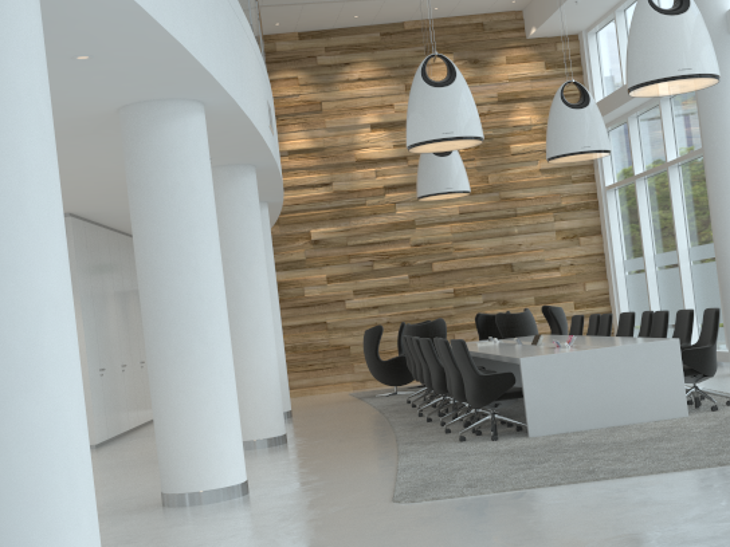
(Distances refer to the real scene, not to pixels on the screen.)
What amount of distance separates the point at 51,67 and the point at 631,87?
5.51 m

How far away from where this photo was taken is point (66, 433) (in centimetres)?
549

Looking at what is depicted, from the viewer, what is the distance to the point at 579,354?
1074 cm

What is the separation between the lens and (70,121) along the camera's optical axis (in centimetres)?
972

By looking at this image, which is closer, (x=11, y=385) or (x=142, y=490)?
(x=11, y=385)

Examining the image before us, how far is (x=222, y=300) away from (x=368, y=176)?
1292 cm

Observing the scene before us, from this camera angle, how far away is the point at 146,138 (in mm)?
9219

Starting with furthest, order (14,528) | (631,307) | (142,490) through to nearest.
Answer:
1. (631,307)
2. (142,490)
3. (14,528)

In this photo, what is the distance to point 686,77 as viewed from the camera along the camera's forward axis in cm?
1066

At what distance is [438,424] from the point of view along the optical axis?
1307 centimetres

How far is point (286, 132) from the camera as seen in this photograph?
22129 millimetres

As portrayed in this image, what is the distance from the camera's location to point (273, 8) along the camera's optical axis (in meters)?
20.5

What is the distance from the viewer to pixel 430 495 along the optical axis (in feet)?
26.3

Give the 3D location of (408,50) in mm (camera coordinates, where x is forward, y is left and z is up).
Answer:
(22209, -821, 4156)

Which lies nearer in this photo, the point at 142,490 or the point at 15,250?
the point at 15,250

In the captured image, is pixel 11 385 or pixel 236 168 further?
pixel 236 168

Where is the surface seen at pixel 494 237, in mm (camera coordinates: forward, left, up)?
(22092, -2418, 663)

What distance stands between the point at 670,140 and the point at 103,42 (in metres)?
13.1

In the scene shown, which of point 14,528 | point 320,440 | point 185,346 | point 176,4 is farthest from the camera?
point 320,440

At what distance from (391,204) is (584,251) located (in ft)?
12.2

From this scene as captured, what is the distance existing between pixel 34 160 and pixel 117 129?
4846mm

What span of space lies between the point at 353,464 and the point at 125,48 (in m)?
4.44

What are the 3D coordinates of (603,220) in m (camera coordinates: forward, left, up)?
(21.99, -4.45, 0.99)
